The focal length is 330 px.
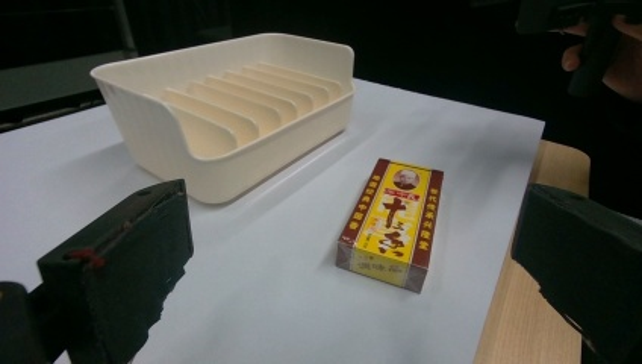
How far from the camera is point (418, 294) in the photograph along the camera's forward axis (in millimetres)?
211

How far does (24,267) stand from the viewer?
21.7 centimetres

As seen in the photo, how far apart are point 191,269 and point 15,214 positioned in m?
0.162

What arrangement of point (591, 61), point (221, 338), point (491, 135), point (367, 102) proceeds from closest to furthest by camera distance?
point (221, 338) < point (591, 61) < point (491, 135) < point (367, 102)

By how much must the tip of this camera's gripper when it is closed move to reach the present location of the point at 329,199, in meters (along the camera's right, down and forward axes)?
(-0.002, 0.008, 0.177)

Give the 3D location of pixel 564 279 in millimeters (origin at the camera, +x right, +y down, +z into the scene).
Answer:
(54, 22, 73)

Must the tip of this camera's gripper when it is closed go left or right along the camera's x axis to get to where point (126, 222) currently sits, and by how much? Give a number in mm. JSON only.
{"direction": "left", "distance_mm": 47}

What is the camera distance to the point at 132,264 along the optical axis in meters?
0.063

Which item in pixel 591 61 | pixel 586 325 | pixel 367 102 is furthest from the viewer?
pixel 367 102

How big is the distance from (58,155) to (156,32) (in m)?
2.155

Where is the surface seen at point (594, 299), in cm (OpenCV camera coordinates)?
(5.5, 2.4, 6.6)

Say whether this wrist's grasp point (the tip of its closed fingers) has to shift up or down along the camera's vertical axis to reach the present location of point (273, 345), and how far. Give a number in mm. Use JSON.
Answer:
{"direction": "down", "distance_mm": 82}

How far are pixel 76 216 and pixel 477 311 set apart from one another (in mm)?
302

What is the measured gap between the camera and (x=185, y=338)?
181 millimetres

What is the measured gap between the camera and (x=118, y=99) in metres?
0.255

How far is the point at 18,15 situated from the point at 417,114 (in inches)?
74.84

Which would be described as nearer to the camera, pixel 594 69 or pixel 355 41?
pixel 594 69

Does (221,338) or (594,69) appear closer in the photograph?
(221,338)

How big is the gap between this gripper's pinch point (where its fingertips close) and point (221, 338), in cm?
12.4

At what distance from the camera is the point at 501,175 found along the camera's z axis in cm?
33.3

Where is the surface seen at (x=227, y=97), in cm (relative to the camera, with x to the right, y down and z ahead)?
(-9.1, -8.2, 32.0)

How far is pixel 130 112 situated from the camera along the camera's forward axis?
0.256 meters

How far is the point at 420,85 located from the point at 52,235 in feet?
2.128

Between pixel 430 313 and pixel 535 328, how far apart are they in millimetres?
70

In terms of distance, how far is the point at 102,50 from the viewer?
5.573ft

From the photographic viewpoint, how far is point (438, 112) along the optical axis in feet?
1.521

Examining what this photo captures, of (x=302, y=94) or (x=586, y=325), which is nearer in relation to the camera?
(x=586, y=325)
